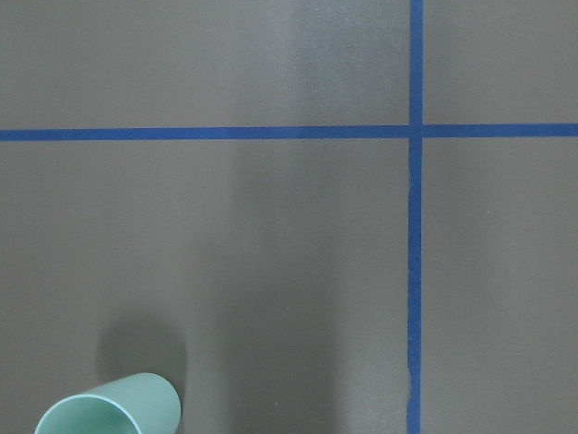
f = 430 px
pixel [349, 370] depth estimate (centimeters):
33.1
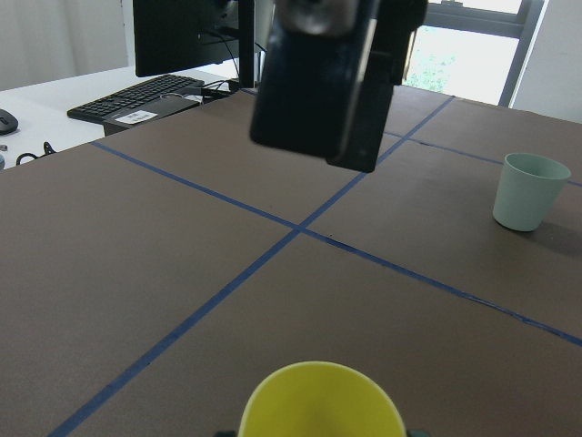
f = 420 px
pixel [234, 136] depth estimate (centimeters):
75.6
